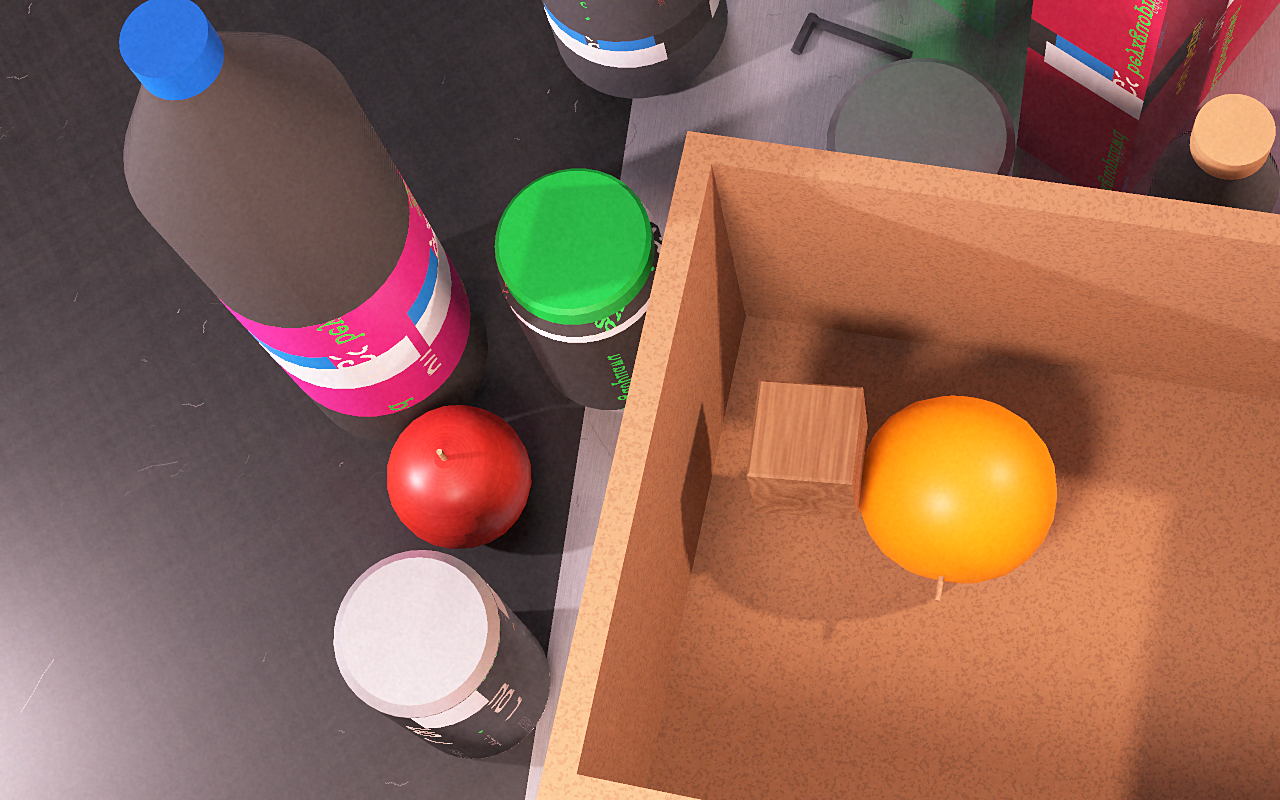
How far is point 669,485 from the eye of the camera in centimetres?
78.8

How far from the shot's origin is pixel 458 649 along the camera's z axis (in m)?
0.764

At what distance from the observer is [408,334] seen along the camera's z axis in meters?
0.828

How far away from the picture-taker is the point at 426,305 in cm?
82.9

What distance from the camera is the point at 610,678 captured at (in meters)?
0.730

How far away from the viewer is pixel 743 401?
35.66 inches

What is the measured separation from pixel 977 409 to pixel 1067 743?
149 mm

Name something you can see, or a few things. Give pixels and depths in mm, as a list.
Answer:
- hex key [846, 34]: 955 mm
- jar [580, 279]: 802 mm

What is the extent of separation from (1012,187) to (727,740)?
274 millimetres

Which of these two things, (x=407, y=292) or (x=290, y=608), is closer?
(x=407, y=292)

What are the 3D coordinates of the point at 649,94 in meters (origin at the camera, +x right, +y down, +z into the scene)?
(0.005, -0.146, 0.953)

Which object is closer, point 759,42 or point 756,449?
point 756,449

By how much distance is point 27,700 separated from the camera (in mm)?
910

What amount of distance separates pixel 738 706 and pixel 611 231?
0.216m

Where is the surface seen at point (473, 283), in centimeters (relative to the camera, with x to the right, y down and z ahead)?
(-7.9, -5.5, 94.6)

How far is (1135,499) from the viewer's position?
2.850ft

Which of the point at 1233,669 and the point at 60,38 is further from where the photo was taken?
the point at 60,38

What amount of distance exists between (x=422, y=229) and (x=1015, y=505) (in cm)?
26.5
